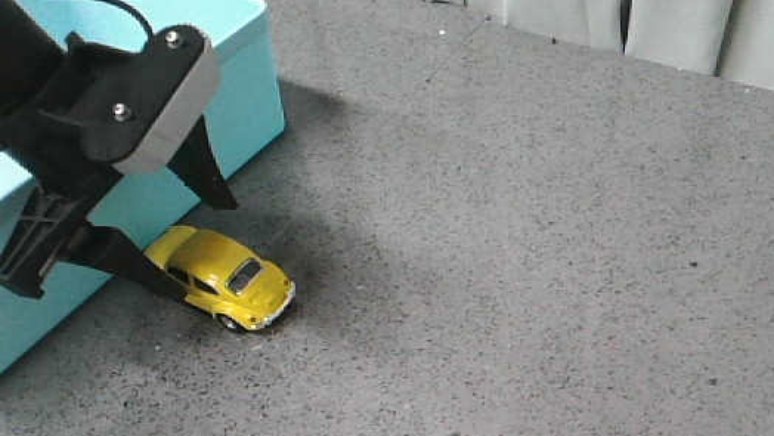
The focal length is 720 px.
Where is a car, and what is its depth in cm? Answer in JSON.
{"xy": [244, 290], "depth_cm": 44.0}
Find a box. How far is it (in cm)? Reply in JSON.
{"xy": [244, 113], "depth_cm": 52.5}
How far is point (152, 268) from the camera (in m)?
0.409
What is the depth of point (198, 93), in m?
0.337
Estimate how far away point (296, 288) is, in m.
0.479
